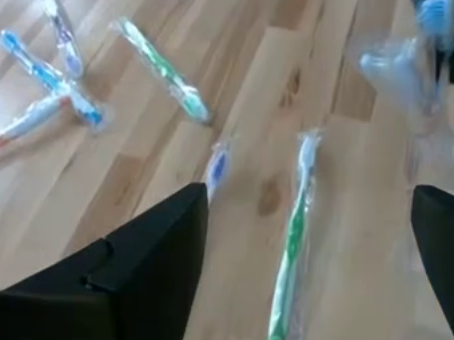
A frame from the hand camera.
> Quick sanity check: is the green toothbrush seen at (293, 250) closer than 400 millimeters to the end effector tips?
yes
